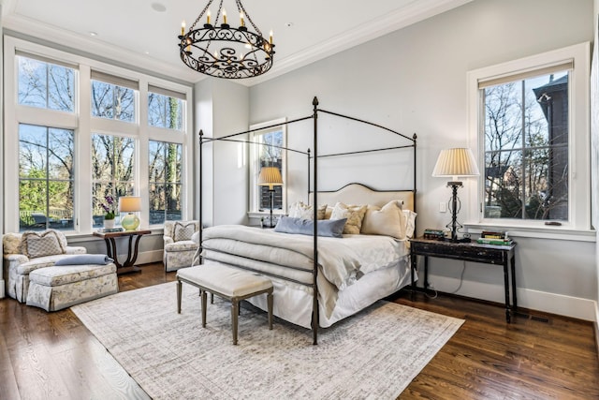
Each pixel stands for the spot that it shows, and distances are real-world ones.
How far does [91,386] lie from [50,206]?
3665mm

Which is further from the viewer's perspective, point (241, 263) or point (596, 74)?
point (241, 263)

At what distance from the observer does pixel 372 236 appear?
3.56 meters

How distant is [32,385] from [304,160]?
168 inches

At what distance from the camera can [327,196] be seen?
4.83 m

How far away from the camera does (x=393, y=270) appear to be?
3.52 m

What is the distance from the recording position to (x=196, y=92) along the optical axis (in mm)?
6168

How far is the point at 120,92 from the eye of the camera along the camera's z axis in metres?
5.31

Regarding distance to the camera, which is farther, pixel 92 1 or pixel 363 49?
pixel 363 49

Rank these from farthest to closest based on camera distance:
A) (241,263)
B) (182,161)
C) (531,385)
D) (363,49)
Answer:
(182,161) > (363,49) > (241,263) > (531,385)

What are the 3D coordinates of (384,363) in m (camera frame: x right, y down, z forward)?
(0.60, 1.17, 2.24)

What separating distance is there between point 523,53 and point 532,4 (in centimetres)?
48

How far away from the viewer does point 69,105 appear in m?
4.78

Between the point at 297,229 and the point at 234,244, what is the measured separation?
786 mm

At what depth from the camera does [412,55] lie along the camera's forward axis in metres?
4.05

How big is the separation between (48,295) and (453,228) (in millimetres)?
4303

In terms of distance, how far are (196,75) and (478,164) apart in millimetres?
5037

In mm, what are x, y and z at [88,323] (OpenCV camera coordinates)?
(-1985, 1162, 2959)

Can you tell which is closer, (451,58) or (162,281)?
(451,58)

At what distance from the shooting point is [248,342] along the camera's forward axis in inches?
101

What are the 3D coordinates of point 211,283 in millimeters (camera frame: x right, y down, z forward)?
(-772, 727, 2746)

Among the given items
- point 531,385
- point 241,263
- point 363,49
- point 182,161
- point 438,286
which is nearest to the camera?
point 531,385

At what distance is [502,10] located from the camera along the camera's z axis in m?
3.36
